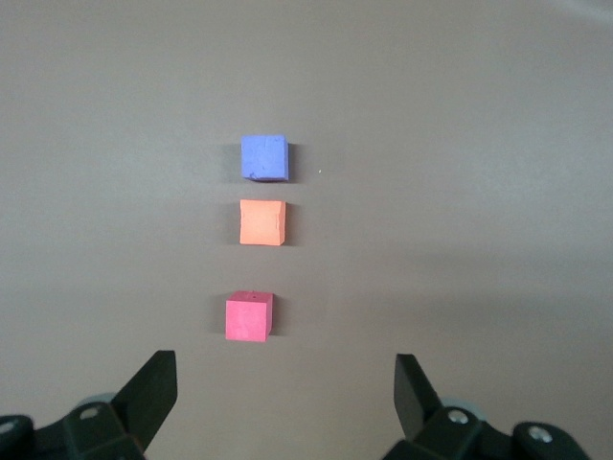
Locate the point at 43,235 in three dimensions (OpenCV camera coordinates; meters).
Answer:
(-0.439, 0.002, 0.607)

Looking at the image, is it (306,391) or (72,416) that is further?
(306,391)

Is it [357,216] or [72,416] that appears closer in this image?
[72,416]

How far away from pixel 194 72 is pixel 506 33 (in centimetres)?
47.5

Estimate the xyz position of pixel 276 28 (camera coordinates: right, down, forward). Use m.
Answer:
(-0.051, -0.314, 0.563)

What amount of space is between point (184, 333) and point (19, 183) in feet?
1.19

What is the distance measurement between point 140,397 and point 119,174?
1.825 ft

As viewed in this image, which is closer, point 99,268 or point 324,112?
point 324,112

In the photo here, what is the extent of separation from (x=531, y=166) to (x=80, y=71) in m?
0.72

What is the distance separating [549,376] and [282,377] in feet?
1.41

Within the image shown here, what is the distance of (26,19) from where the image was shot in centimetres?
57.7

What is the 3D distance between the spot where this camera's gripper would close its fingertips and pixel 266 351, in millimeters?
466

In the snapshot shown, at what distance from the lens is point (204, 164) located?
1.923 ft

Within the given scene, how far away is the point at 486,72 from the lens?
21.89 inches

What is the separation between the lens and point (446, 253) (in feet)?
1.91

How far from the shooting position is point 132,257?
0.60 metres

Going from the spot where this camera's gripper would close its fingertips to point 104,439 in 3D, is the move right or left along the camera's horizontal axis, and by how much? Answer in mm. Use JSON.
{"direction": "left", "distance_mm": 44}

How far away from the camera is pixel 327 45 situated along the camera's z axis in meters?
0.56

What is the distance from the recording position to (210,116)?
22.80 inches

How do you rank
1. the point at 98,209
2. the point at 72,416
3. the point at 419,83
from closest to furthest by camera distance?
the point at 72,416
the point at 419,83
the point at 98,209

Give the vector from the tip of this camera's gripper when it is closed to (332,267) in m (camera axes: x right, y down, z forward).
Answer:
(0.047, -0.009, 0.427)

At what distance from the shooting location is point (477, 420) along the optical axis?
0.10 meters

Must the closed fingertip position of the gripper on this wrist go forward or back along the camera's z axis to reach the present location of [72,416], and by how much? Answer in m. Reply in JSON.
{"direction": "back", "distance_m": 0.056}

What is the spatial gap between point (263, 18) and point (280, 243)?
34.5cm

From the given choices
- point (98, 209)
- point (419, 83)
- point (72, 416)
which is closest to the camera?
point (72, 416)

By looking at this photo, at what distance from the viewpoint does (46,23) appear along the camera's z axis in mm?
577

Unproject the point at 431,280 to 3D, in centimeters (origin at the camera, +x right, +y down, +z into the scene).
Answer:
(19.3, 7.3, 58.6)
